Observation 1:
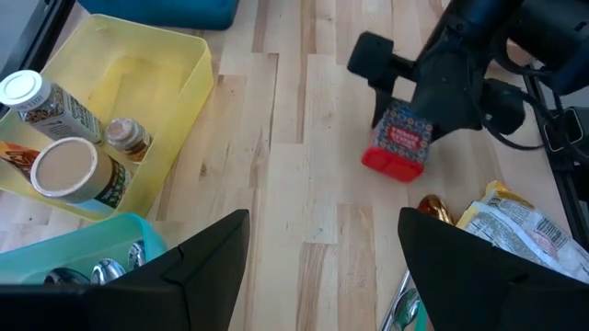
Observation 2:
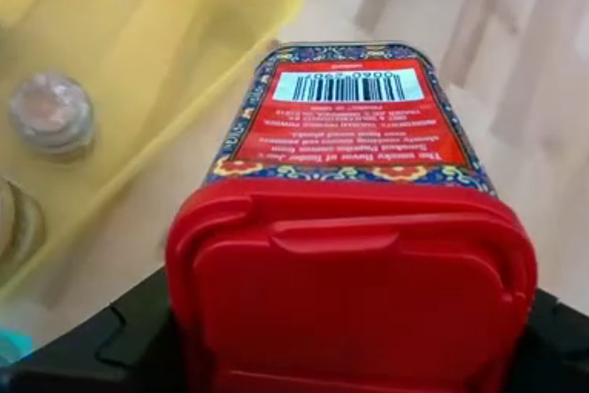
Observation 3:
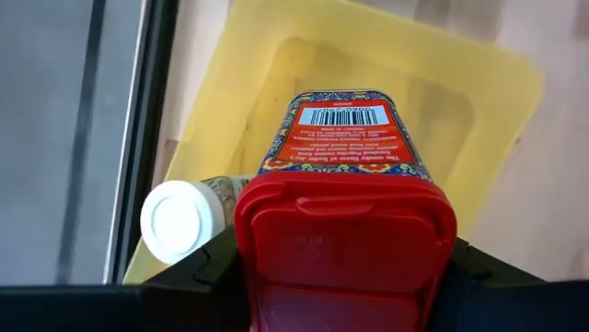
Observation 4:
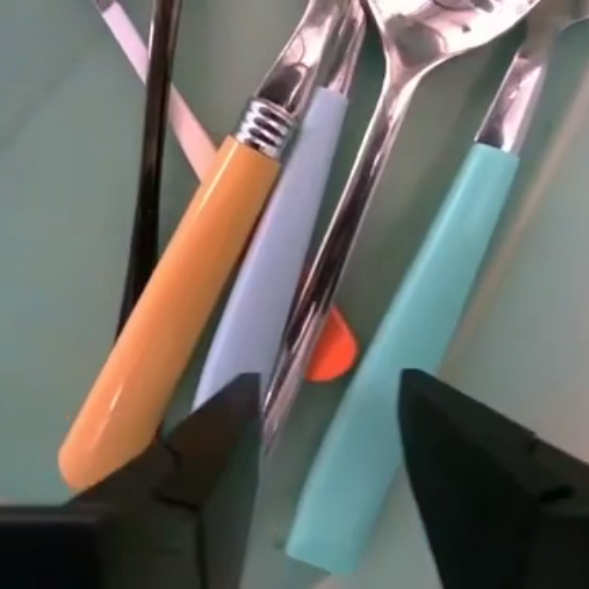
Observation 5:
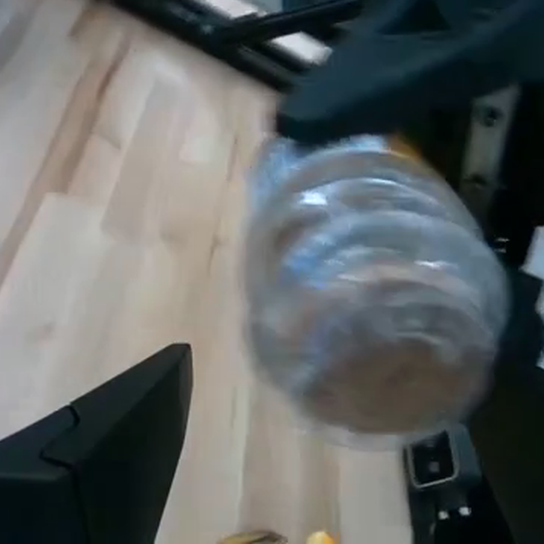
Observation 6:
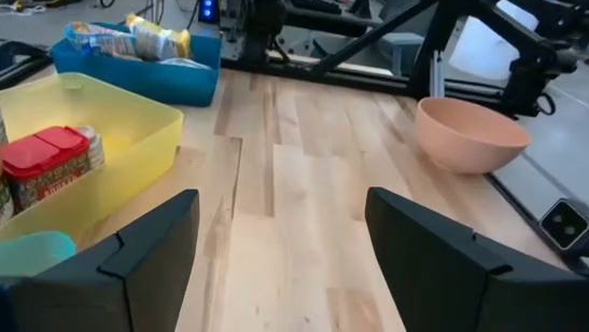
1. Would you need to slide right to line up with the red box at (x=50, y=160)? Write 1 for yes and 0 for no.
0
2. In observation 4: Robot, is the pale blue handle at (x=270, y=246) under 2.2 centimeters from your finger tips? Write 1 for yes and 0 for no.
0
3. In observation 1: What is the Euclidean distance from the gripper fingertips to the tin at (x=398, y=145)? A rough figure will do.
Something like 25 centimeters.
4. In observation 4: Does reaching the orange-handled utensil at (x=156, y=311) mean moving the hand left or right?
Left, that's it.
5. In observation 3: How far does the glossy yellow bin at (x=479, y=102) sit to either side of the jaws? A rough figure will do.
Around 12 centimeters right.
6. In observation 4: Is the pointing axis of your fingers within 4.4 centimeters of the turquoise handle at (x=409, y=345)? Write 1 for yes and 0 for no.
1
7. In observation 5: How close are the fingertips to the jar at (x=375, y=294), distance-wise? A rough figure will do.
5 centimeters in a straight line.
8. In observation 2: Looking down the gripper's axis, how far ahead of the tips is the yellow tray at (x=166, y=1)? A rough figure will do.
26 centimeters or so.
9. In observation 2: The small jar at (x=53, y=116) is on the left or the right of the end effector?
Left!
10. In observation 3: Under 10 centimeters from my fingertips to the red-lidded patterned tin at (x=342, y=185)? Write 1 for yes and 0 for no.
1
